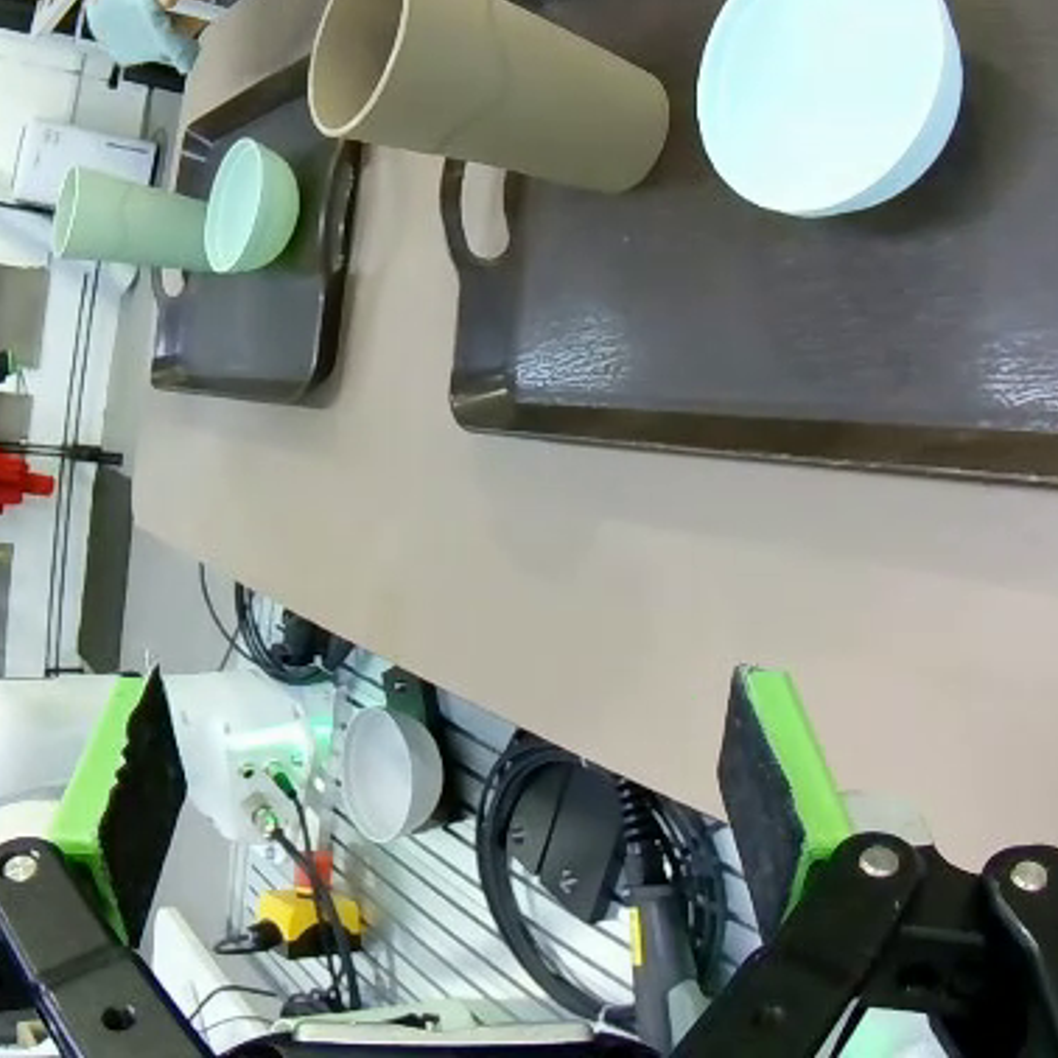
To grasp the cup at (426,65), the gripper must open about 7.1 cm.
The true length of the cup at (426,65), not its pixel size, is 17.3 cm.
